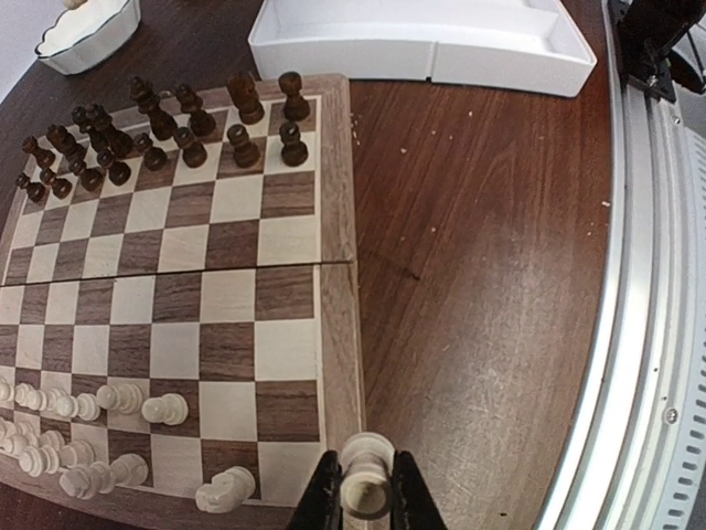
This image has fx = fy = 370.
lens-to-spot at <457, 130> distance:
24.6 centimeters.
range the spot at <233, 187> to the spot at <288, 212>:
4.0 centimeters.
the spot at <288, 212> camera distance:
19.8 centimeters.
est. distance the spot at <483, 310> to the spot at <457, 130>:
13.0 centimeters.
